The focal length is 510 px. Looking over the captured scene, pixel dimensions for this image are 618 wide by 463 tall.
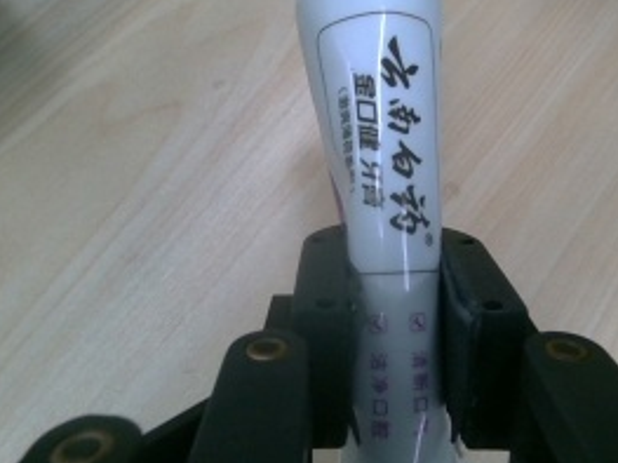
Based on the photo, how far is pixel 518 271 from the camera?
6.54 inches

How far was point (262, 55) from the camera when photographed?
176mm

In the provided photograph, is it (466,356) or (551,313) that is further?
(551,313)

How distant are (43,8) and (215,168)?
0.08m

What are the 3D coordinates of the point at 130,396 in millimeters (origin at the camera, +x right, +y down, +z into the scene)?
(-51, 48, 150)

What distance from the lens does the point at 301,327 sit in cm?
7.6

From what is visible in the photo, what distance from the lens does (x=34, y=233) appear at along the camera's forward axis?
0.16m

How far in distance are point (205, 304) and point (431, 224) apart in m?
0.09

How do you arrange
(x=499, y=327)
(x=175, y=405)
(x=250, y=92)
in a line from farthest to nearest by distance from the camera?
(x=250, y=92) > (x=175, y=405) > (x=499, y=327)

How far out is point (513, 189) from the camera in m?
0.17

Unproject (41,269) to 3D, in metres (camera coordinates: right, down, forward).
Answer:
(-0.079, 0.011, 0.156)

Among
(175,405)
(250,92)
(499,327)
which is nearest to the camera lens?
(499,327)

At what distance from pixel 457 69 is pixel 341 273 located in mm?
125

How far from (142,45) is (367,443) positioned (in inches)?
5.75

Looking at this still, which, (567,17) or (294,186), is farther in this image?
(567,17)

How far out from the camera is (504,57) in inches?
7.24

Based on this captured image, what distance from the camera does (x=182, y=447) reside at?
0.224ft

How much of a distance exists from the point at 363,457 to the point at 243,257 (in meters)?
0.08

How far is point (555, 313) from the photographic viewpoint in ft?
0.54

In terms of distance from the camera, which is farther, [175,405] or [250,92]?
[250,92]

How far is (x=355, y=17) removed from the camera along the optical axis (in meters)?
0.08

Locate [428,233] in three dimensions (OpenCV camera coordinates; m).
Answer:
(0.021, 0.000, 0.087)

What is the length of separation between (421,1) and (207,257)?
0.10m
